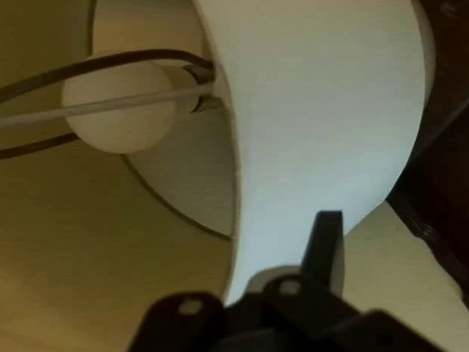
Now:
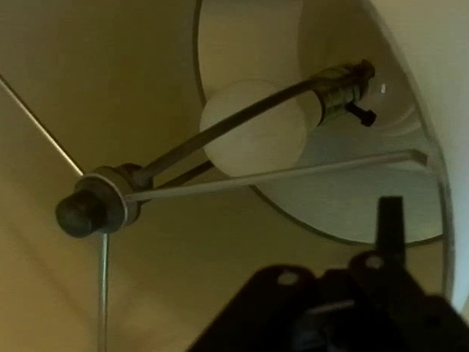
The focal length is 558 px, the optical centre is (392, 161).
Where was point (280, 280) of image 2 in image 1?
on the gripper
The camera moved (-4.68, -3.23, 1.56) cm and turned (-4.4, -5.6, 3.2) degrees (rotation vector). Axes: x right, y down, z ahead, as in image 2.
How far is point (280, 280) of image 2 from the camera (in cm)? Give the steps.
Same point in image 1: it moves with the camera, so can't triangulate
Depth by eye ~ 11.4 cm
